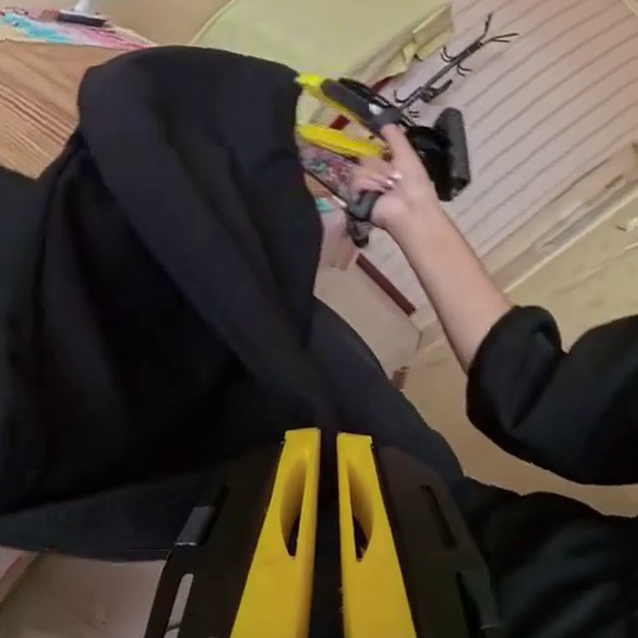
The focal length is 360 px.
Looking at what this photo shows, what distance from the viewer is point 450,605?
0.052 meters

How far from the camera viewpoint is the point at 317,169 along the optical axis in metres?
0.804

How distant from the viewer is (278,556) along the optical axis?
6.6cm

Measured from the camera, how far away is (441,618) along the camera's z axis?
0.163 ft

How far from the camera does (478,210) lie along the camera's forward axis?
213.1 cm

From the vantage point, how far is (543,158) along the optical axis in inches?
73.99

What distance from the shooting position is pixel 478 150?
200.5 cm

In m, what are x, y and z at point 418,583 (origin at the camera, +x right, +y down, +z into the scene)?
(0.021, 0.054, 0.058)

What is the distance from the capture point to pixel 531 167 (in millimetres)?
1927

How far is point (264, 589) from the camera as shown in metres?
0.058
